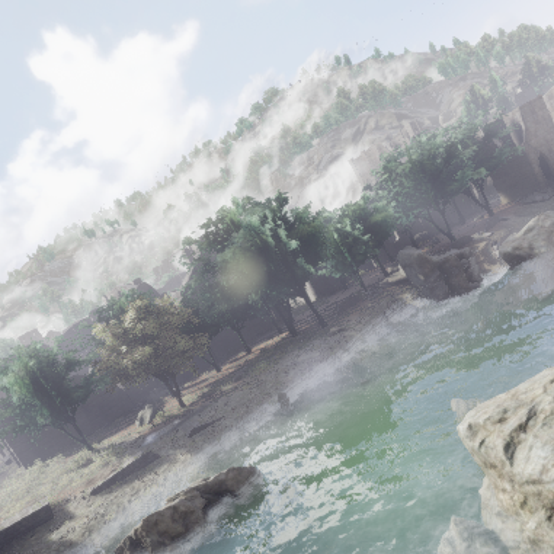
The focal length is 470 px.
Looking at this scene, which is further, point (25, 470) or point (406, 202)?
point (406, 202)

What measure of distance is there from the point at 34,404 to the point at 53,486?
6174mm

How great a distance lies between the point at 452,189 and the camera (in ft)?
158

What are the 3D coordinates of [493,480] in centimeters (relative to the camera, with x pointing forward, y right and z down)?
(1037, 500, 474)

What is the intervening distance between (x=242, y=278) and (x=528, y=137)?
39969mm

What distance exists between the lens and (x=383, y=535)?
43.8 feet

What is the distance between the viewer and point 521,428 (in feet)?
32.5

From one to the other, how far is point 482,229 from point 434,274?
15810 millimetres

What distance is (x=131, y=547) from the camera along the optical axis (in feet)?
54.2

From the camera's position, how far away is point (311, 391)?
2743cm

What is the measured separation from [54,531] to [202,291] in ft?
75.0

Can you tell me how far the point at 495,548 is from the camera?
391 inches

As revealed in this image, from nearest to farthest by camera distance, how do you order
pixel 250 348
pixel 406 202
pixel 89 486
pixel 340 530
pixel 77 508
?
1. pixel 340 530
2. pixel 77 508
3. pixel 89 486
4. pixel 250 348
5. pixel 406 202

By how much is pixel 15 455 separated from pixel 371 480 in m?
33.1

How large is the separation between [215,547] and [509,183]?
57.4 metres

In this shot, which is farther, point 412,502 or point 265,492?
point 265,492

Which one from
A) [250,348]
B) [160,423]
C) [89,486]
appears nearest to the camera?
[89,486]

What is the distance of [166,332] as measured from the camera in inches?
1160

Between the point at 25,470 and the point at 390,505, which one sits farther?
the point at 25,470

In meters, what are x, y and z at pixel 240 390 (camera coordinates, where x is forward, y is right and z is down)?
(31.10, -2.49, 7.87)

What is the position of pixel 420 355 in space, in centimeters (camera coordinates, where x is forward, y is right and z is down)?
(2660, 830, 466)

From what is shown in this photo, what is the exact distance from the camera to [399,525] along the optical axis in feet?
44.3

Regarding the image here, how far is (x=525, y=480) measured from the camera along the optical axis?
361 inches
